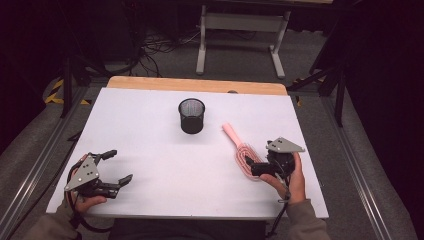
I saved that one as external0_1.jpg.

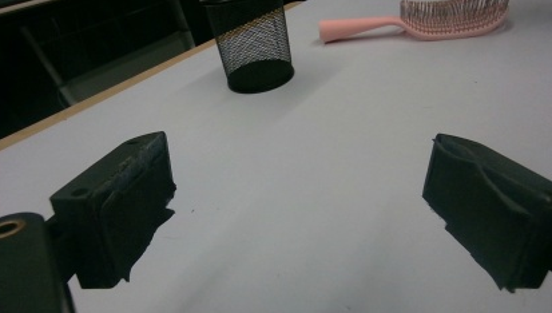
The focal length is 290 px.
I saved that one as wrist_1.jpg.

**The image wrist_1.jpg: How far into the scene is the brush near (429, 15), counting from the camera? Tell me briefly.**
0.360 meters or so.

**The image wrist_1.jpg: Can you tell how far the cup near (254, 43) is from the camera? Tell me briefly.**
Roughly 0.304 meters from the viewpoint.

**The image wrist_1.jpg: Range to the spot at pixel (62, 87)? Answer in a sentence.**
The depth is 1.379 meters.

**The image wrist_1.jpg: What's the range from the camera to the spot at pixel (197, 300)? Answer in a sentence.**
I'd estimate 0.149 meters.

